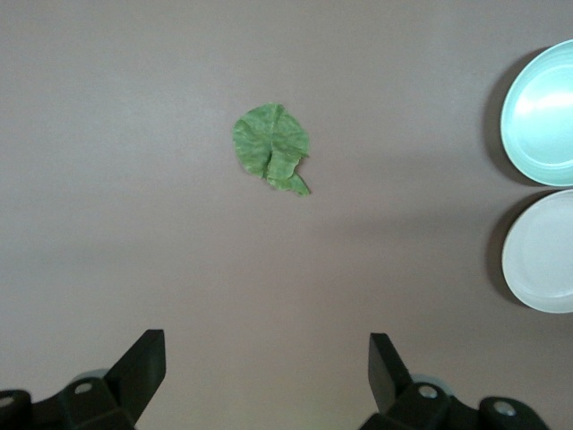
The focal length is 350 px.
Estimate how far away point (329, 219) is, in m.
0.544
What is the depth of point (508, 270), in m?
0.538
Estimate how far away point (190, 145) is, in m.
0.524
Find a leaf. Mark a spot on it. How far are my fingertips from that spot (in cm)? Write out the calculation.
Where the fingertips would meet: pixel (267, 350), depth ≈ 16.4 cm
Leaf: pixel (271, 141), depth ≈ 51.3 cm
Ahead = object depth − fingertip depth = 51.3 − 16.4 = 34.9 cm
Right of the fingertips ≈ -1.6 cm
Down from the fingertips ≈ -17.7 cm
Distance = √(ahead² + right² + down²) = √(34.9² + (-1.6)² + (-17.7)²) = 39.2 cm
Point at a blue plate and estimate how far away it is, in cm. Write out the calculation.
Pixel: (538, 107)
Opposite edges: (536, 56), (536, 181)
Apparent size = 181 − 56 = 125 px
Physical size ≈ 17.0 cm
Depth = focal length × physical size ÷ apparent size = 350 × 17.0 ÷ 125 = 47.6 cm
